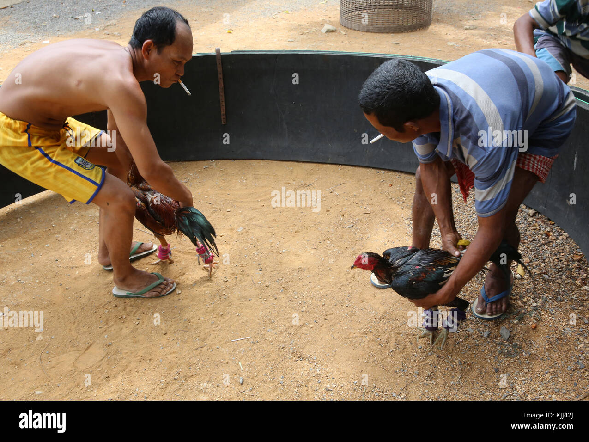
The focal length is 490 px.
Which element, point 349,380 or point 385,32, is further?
point 385,32

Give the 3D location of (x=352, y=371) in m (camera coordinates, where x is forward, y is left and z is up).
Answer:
(3.15, -0.37, -0.96)

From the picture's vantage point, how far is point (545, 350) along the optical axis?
10.4 ft

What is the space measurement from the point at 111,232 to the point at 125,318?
66 centimetres

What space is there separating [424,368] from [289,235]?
70.5 inches

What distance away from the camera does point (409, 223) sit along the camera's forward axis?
4508mm

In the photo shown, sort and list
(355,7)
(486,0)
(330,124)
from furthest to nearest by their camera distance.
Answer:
(486,0) > (355,7) > (330,124)

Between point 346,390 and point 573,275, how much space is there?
2.03 meters

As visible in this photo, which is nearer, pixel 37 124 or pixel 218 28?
pixel 37 124

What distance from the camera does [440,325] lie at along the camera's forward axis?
10.6 ft

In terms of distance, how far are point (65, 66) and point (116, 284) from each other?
164cm

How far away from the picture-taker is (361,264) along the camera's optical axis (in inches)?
117

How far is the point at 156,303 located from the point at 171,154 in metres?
2.40

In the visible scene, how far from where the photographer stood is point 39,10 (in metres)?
10.9

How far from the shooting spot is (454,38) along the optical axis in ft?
30.6

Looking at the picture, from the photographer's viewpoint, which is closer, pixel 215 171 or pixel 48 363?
pixel 48 363

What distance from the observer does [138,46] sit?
3083mm

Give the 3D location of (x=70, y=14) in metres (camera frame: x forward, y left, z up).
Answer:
(10.67, 4.87, 4.49)

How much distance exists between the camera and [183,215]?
3.56 meters

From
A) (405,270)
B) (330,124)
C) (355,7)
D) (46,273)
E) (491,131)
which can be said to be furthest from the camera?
(355,7)

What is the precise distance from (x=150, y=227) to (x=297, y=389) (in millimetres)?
1683

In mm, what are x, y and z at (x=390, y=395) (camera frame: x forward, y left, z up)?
(2990, -586, -1067)

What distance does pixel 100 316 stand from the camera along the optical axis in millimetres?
3696
